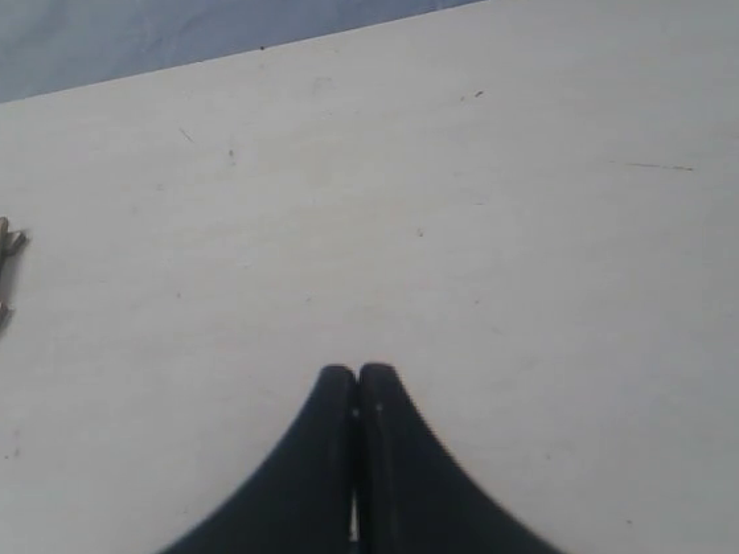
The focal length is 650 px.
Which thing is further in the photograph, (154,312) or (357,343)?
(154,312)

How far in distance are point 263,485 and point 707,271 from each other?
31.9 cm

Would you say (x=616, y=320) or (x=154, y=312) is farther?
(x=154, y=312)

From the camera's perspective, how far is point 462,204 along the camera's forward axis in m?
0.41

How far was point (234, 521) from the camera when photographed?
0.231 feet

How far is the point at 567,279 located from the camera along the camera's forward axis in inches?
13.71

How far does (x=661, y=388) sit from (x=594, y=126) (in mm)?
215

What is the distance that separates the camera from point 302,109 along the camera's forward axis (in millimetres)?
530

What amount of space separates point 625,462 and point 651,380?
0.04 meters

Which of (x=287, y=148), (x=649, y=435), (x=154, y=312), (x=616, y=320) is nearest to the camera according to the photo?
(x=649, y=435)

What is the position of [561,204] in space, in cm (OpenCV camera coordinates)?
(11.5, -4.4, 39.2)

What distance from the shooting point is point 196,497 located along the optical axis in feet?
0.96

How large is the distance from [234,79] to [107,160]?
14.1cm

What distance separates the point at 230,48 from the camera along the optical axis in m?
0.79

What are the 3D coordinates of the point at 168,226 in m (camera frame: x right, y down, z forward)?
(-0.137, -0.034, 0.441)

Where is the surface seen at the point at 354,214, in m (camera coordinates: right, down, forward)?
(-0.009, -0.040, 0.417)

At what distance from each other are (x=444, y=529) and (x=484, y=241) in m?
0.32

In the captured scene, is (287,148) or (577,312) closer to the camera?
(577,312)

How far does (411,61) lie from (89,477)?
1.347 feet

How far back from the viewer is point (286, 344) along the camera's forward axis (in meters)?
0.35

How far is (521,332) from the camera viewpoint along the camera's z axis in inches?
12.92

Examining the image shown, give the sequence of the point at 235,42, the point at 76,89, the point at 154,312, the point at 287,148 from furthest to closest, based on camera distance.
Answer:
the point at 235,42
the point at 76,89
the point at 287,148
the point at 154,312

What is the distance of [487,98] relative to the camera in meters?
0.49
